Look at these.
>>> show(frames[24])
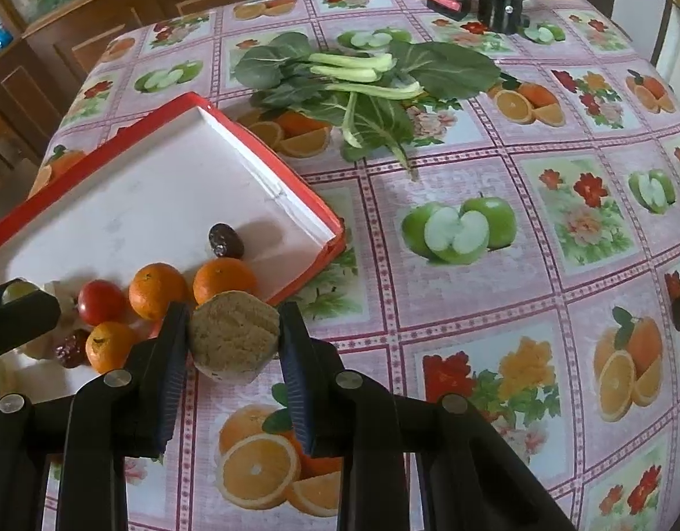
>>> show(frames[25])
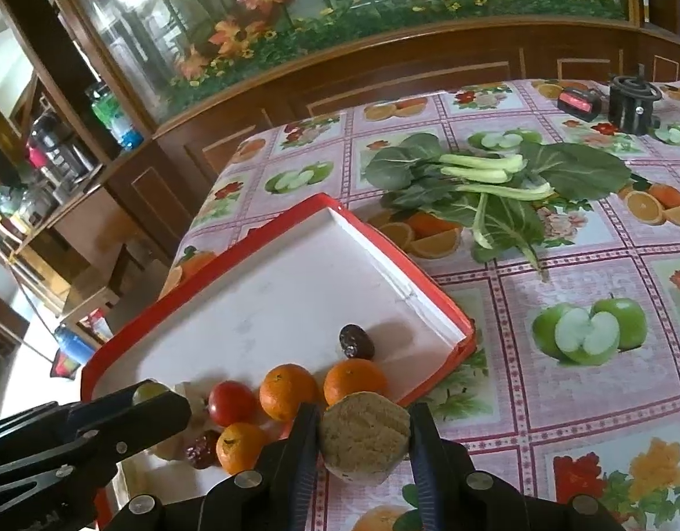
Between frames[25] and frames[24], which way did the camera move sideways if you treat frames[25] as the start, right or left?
right
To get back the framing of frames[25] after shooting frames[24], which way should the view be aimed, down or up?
up
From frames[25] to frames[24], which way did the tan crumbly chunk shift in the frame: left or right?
left
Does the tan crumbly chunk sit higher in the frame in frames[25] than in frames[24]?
no
